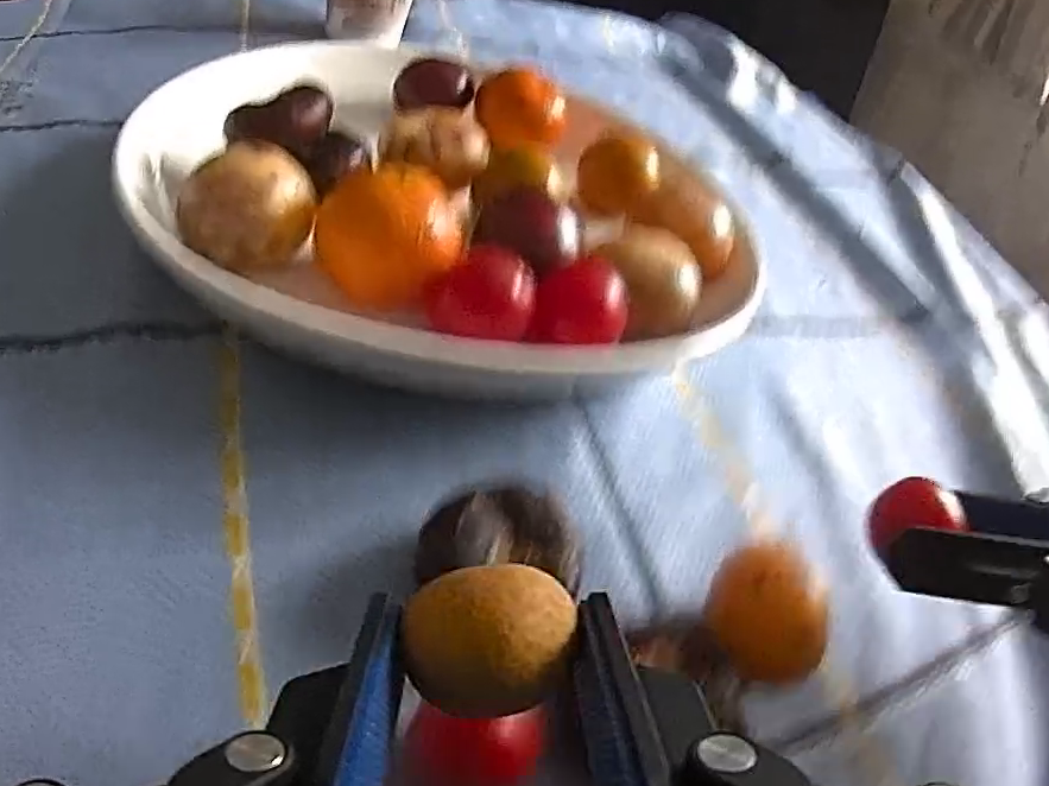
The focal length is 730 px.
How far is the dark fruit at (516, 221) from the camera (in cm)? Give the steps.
Physical size ~ 3.5 cm
Endpoints: (482, 206), (578, 250)
Apparent size = sqrt((578 - 482)**2 + (250 - 206)**2) = 106 px
Distance = focal length * physical size / apparent size = 730 * 3.5 / 106 = 24.1 cm
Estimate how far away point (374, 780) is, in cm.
8.9
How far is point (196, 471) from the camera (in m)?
0.187
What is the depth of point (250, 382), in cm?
21.2
